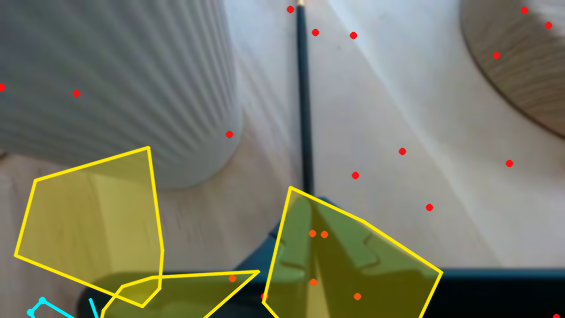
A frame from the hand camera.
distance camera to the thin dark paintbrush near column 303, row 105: 10.2cm
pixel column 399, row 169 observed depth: 9.5cm
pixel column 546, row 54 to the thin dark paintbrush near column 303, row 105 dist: 8.8cm
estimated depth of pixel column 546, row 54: 10.0cm
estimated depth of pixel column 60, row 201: 9.5cm
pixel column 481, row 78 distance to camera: 10.5cm
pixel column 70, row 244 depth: 9.1cm
